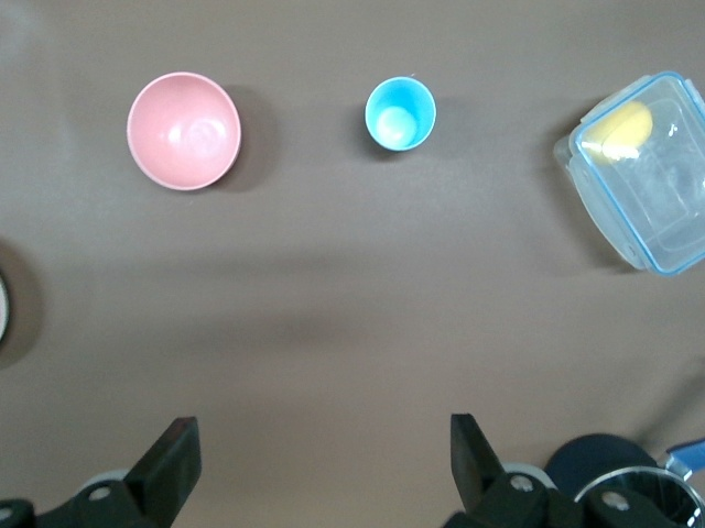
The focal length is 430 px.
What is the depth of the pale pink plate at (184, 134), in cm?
50.0
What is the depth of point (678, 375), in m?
0.556
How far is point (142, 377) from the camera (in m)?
0.591
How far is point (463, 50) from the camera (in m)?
0.524
